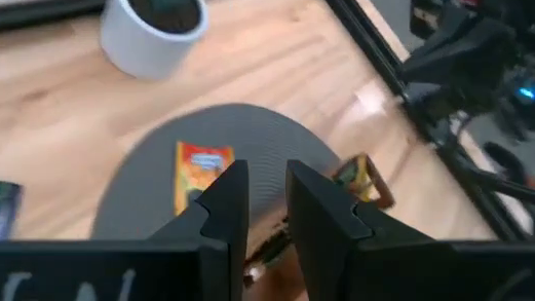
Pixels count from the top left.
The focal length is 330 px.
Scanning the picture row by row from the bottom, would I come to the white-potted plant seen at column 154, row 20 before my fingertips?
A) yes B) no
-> B
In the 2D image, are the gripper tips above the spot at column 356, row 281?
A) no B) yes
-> B
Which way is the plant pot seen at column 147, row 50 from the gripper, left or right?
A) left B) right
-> A
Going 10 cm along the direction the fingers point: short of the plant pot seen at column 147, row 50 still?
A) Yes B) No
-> A
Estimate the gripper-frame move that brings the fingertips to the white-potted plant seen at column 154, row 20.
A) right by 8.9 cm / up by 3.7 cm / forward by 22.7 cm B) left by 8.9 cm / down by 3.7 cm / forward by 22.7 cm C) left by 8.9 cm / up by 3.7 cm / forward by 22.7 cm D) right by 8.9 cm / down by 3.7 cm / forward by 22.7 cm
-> C
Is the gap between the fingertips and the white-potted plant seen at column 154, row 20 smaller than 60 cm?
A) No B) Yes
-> B
